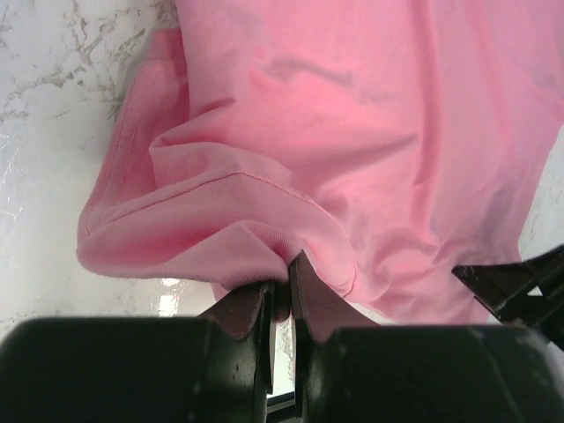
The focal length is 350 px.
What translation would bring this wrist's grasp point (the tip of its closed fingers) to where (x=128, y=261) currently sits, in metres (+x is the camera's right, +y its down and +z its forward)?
(-0.074, 0.005, 0.015)

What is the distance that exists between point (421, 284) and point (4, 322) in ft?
1.266

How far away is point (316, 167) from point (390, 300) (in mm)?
192

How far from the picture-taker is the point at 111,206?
192 mm

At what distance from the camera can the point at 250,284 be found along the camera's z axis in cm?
10.1

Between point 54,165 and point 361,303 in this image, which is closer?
point 54,165

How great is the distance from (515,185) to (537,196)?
0.084 metres

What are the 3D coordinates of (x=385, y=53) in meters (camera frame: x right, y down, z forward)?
(0.084, -0.137, 0.293)

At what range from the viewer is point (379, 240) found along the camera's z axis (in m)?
0.348

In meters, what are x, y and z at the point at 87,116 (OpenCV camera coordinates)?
(-0.110, -0.053, 0.189)

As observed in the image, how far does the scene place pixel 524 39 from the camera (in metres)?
0.405

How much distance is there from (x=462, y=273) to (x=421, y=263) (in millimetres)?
69

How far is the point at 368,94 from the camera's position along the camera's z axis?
293mm

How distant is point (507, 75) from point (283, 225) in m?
0.379

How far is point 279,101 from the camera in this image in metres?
0.249

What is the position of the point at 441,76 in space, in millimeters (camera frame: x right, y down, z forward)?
(151, -133, 334)

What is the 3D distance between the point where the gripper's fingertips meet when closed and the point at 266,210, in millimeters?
35

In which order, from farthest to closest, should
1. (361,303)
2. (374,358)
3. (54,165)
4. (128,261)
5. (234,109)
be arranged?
1. (361,303)
2. (234,109)
3. (54,165)
4. (128,261)
5. (374,358)

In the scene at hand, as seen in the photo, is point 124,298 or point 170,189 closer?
point 170,189

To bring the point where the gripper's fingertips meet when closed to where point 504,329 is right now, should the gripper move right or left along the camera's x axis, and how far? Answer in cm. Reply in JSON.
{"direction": "right", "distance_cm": 2.2}

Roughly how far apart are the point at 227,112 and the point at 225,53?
0.114ft

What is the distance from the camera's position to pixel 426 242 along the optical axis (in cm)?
38.7

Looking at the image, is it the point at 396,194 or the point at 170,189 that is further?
the point at 396,194

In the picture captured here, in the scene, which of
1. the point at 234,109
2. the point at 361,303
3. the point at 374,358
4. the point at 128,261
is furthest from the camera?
the point at 361,303

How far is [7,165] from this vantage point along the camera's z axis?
0.175 metres

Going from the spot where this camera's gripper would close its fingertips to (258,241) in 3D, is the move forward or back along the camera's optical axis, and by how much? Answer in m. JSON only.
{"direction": "back", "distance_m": 0.021}

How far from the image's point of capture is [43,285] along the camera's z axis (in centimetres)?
19.7
